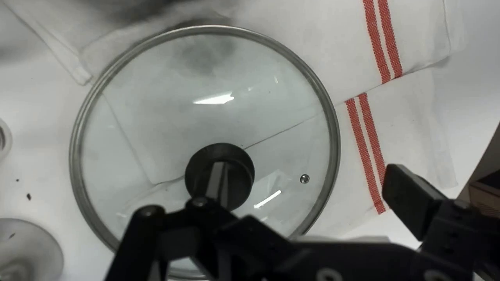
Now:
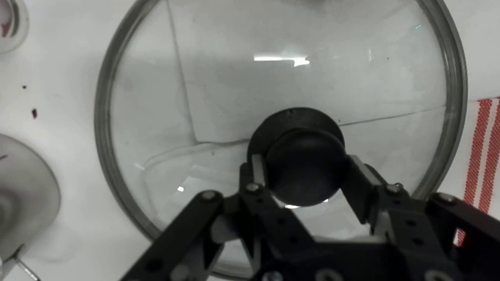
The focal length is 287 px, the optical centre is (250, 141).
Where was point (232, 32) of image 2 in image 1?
[155, 103]
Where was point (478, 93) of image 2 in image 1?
[342, 96]
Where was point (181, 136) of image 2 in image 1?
[141, 184]
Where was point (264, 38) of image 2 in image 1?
[179, 102]
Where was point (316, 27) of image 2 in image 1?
[213, 85]
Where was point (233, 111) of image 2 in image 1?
[173, 156]
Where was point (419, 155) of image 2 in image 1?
[318, 149]
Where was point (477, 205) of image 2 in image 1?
[377, 173]
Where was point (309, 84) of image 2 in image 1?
[221, 123]
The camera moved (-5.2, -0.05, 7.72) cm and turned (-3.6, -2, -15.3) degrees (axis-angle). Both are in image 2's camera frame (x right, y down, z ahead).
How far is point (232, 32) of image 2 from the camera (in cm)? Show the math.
Same point in image 1: (155, 103)
Lens distortion: small
Without the rotation = (155, 103) rotated by (3.6, 2, 15.3) degrees = (180, 63)
Shift in x = 180 - 232 = -52 px
Pixels from centre = 180 - 250 = -70 px
Depth = (focal length × move right - pixels from centre × move ahead) / shift = (287 × (-5.2) - (-70) × 7.72) / (-52) = (-1492.4 - (-540.4)) / (-52) = -952 / (-52) = 18.3 cm
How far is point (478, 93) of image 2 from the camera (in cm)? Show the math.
Same point in image 1: (342, 96)
Lens distortion: small
Without the rotation = (342, 96) rotated by (3.6, 2, 15.3) degrees = (365, 105)
Shift in x = 365 - 478 = -113 px
Pixels from centre = 365 - 250 = 115 px
Depth = (focal length × move right - pixels from centre × move ahead) / shift = (287 × (-5.2) - 115 × 7.72) / (-113) = (-1492.4 - 887.8) / (-113) = -2380.2 / (-113) = 21.1 cm
